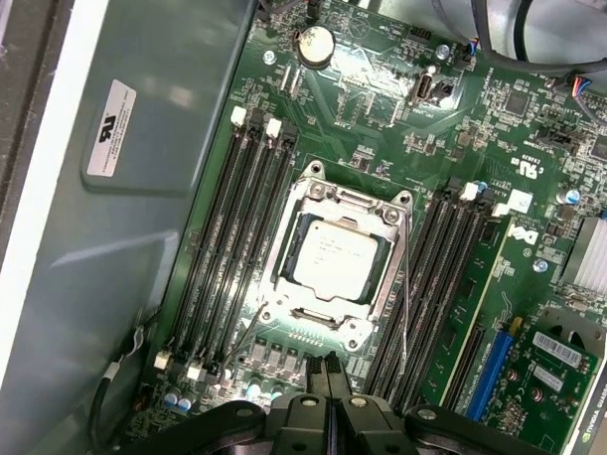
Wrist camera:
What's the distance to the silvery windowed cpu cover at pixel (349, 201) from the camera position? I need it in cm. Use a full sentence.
Relative to the camera, the silvery windowed cpu cover at pixel (349, 201) sits at a depth of 23.0 cm.
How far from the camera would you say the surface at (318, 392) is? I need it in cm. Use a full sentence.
The surface at (318, 392) appears at a camera distance of 12.4 cm.
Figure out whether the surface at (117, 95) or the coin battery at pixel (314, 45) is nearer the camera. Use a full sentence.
Of the coin battery at pixel (314, 45) and the surface at (117, 95), the camera is closer to the surface at (117, 95).
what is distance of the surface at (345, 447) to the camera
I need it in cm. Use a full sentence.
From the lens, the surface at (345, 447) is about 10.5 cm away.
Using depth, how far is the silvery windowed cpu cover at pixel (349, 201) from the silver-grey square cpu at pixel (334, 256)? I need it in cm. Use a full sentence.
The actual distance between the silvery windowed cpu cover at pixel (349, 201) and the silver-grey square cpu at pixel (334, 256) is close to 3.4 cm.
